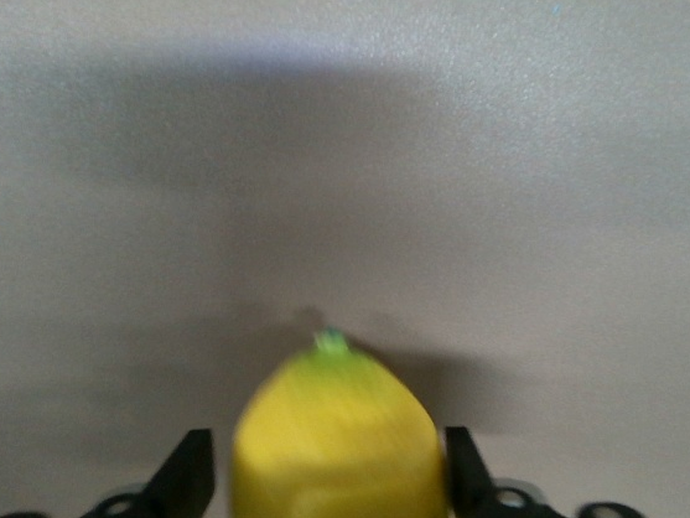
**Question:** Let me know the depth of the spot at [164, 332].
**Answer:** 151 mm

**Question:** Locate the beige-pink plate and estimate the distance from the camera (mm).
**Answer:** No beige-pink plate visible

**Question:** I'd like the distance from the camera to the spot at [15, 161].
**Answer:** 137 mm

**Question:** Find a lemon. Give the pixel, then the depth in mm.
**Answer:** [333, 457], 119 mm

